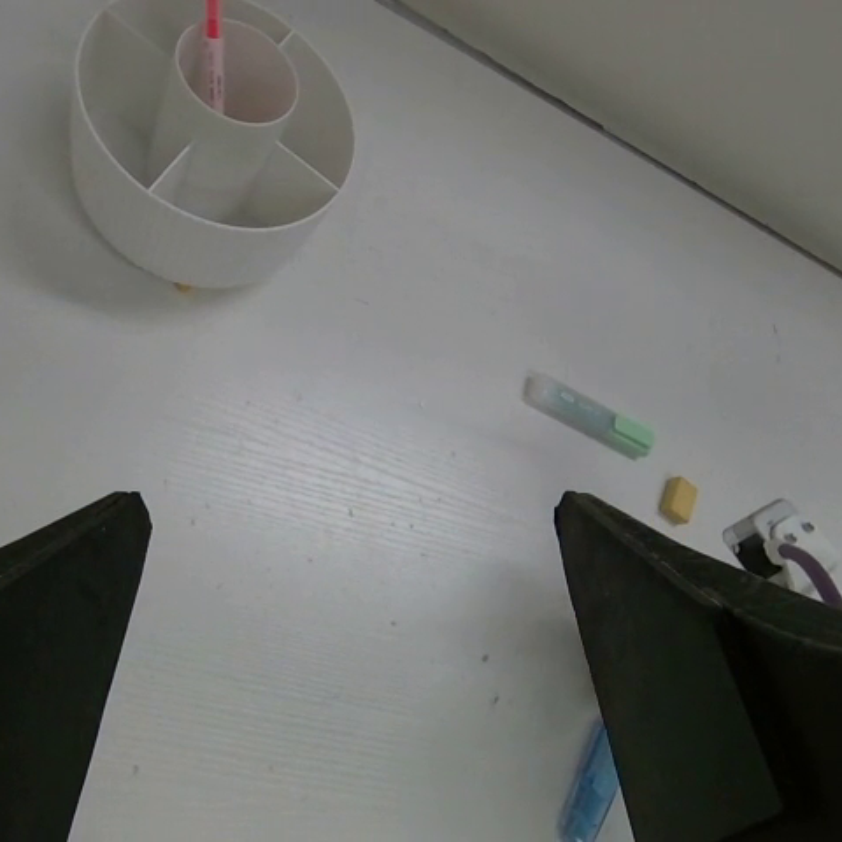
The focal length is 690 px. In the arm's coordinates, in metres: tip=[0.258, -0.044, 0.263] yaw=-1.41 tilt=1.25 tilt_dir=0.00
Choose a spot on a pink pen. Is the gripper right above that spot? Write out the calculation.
Pink pen: at (211, 44)
Going straight down, the gripper lands at: (163, 598)
Error right in the picture ~ -0.022 m (as if seen from straight overhead; perspective puts the point's pixel right of the landing spot)
Error up in the picture ~ 0.260 m
Picture right, in the arm's axes = (cos(yaw), sin(yaw)) = (cos(-1.41), sin(-1.41)) = (0.160, -0.987)
Picture up, in the arm's axes = (-sin(yaw), cos(yaw)) = (0.987, 0.160)
Move = error right * picture right + error up * picture up = -0.022 * (0.160, -0.987) + 0.260 * (0.987, 0.160) = (0.253, 0.063) m
New position = tip + move = (0.258, -0.044) + (0.253, 0.063) = (0.511, 0.019) m
Distance to move = sqrt(0.253**2 + 0.063**2) = 0.261 m
Lined up (within 0.02 m)? 0.261 >= 0.02, so no
